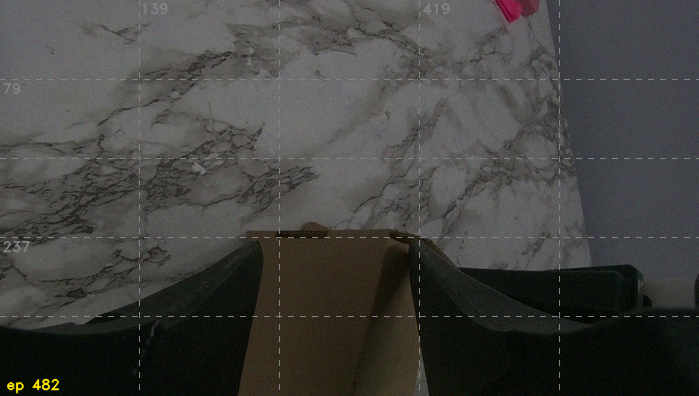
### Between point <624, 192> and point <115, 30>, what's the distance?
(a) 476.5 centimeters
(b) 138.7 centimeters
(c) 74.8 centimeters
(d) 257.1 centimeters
c

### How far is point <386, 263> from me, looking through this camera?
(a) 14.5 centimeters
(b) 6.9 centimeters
a

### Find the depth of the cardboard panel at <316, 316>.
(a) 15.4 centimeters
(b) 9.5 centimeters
a

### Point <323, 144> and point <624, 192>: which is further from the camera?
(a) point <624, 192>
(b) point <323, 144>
a

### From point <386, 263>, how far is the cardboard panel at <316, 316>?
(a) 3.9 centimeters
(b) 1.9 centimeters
a

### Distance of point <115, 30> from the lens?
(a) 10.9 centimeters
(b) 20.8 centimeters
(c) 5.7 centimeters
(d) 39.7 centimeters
b

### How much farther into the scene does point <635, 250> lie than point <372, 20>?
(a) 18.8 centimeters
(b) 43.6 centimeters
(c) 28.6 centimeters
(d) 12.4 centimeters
c

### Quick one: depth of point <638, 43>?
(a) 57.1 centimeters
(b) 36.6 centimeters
a

